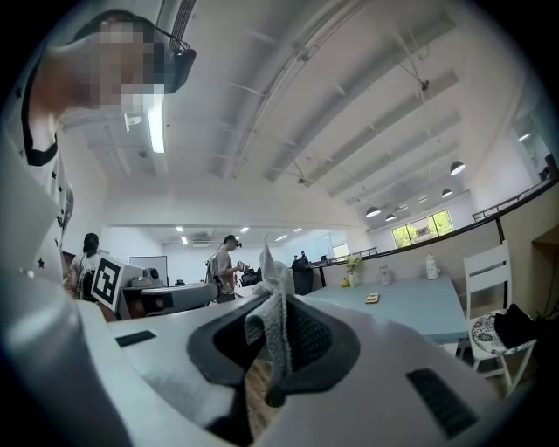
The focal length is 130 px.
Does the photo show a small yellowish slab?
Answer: Yep
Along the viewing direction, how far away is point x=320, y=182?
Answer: ~4.47 metres
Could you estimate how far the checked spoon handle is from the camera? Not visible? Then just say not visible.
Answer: not visible
